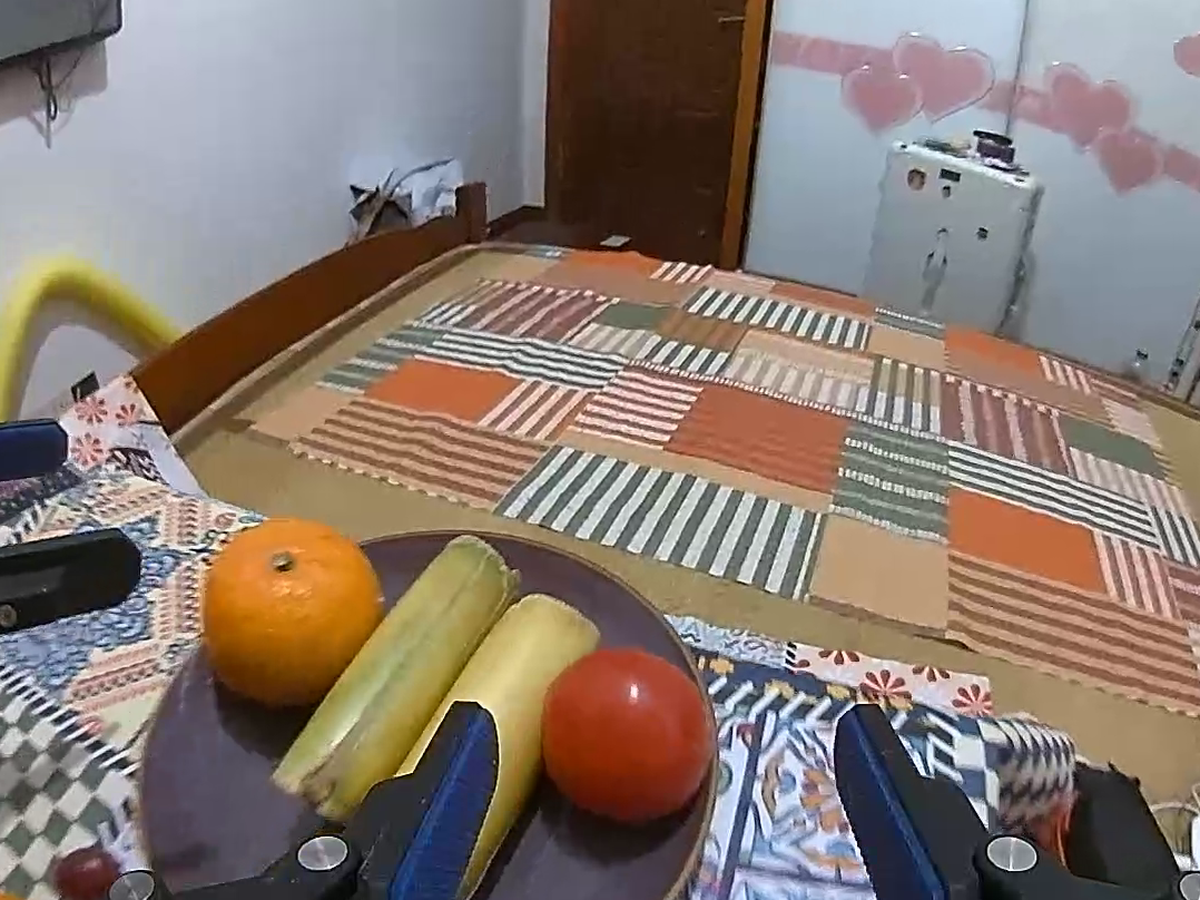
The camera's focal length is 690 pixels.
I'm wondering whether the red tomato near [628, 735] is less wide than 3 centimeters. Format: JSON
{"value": false}

